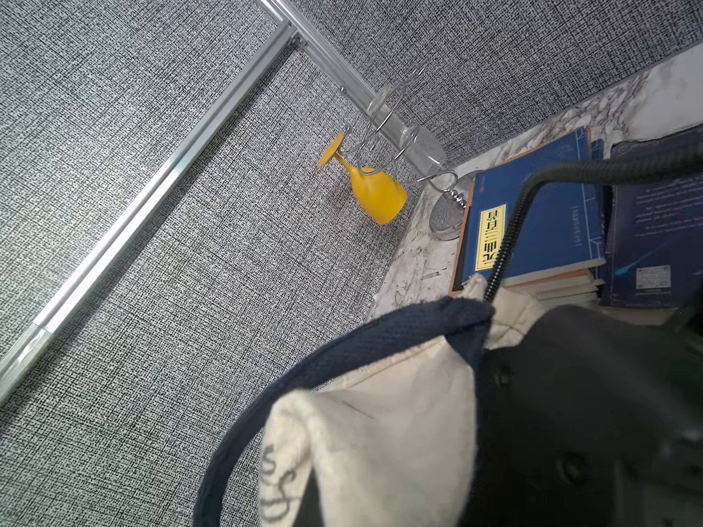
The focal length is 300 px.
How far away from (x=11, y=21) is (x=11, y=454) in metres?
0.609

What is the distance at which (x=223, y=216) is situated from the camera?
0.582 m

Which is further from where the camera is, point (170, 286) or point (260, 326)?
point (260, 326)

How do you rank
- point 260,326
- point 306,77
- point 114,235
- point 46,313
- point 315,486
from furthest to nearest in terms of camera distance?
point 306,77 → point 260,326 → point 114,235 → point 46,313 → point 315,486

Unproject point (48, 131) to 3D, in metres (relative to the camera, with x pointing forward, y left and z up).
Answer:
(0.451, 0.483, 0.196)

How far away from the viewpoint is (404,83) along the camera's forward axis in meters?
0.705

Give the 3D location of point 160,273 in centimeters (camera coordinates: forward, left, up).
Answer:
(51.3, 33.9, -1.7)

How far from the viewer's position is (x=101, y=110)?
493 mm

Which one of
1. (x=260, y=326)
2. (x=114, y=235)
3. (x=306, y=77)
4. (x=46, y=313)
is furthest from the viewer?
(x=306, y=77)

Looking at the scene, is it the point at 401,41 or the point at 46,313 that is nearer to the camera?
the point at 46,313

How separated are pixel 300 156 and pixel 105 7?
16.48 inches

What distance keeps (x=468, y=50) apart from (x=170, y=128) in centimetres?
58.0

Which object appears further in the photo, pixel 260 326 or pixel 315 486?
pixel 260 326

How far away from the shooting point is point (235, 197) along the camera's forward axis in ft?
1.967

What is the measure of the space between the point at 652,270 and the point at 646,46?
1.349 feet

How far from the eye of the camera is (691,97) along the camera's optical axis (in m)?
0.363

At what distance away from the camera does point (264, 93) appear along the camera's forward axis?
661 mm

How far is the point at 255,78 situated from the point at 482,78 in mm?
463

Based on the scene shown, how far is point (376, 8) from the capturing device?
1.991 feet

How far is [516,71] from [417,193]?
301 mm

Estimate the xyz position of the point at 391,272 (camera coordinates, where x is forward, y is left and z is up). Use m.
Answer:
(0.689, -0.088, -0.019)

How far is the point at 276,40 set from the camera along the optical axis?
66.7 centimetres

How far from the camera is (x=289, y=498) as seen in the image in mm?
70
